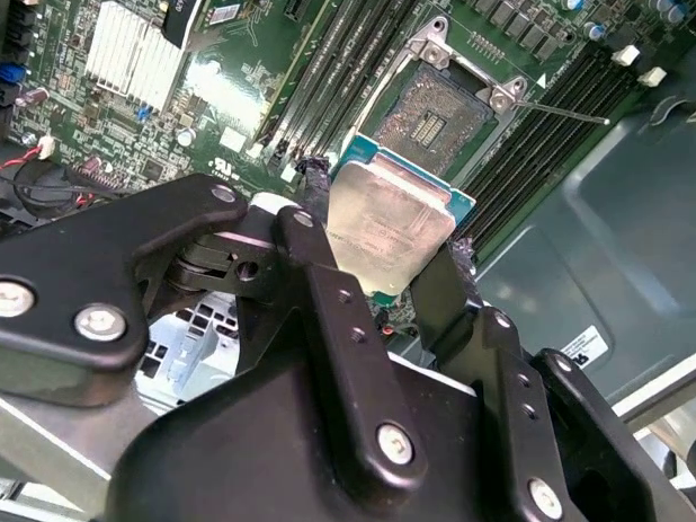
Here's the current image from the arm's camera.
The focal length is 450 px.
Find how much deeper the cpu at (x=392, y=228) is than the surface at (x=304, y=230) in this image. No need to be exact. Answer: about 4 centimetres
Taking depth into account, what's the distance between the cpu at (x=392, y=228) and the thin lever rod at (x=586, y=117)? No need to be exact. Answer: about 17 centimetres
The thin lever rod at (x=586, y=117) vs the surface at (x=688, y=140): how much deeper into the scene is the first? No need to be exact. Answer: about 3 centimetres
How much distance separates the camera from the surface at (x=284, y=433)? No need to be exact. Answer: about 6 centimetres
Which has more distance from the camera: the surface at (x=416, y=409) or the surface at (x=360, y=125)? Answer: the surface at (x=360, y=125)
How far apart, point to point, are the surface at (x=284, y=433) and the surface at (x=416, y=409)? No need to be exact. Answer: about 3 centimetres
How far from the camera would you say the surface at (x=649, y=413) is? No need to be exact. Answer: about 17 centimetres
